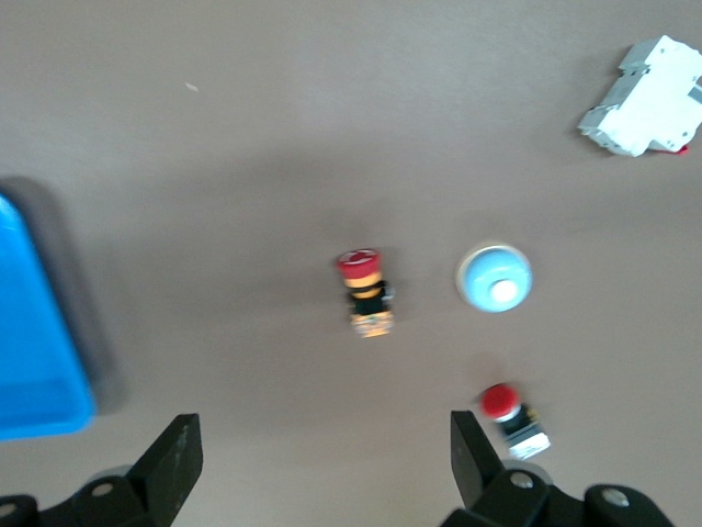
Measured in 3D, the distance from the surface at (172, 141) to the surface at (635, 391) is 52 cm.
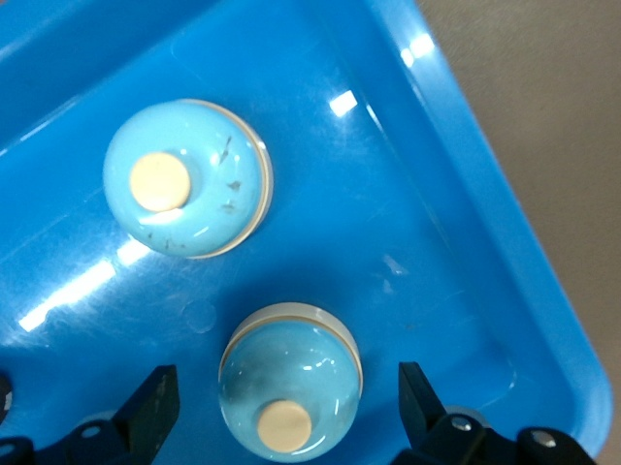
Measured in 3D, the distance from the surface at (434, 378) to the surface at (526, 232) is 8 cm.
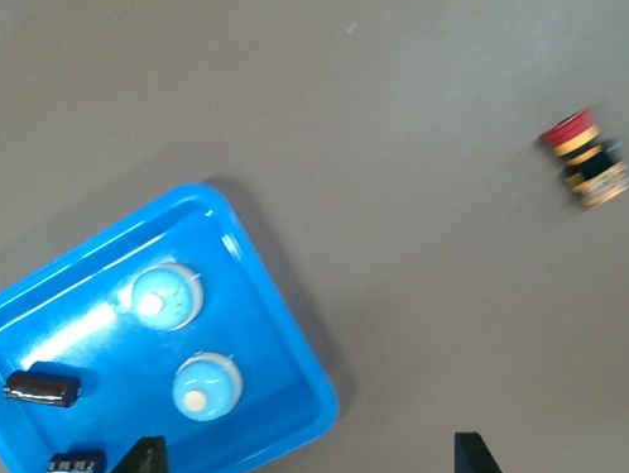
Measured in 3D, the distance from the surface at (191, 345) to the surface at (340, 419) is 16 cm.
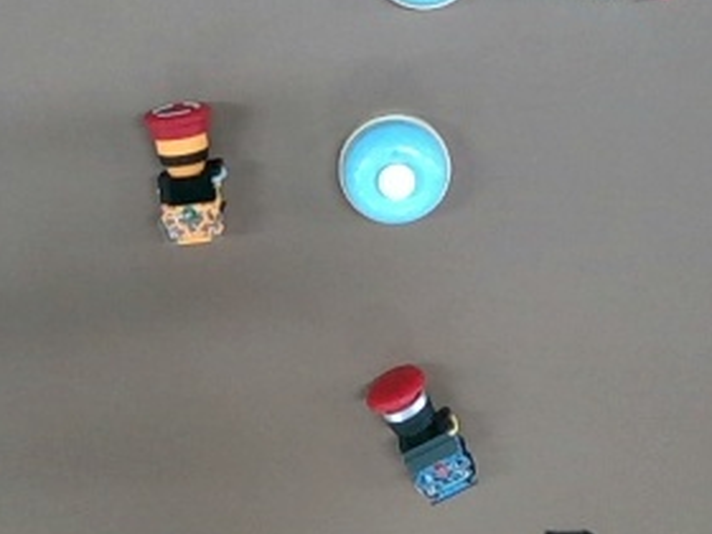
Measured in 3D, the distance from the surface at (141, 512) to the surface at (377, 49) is 33 cm.
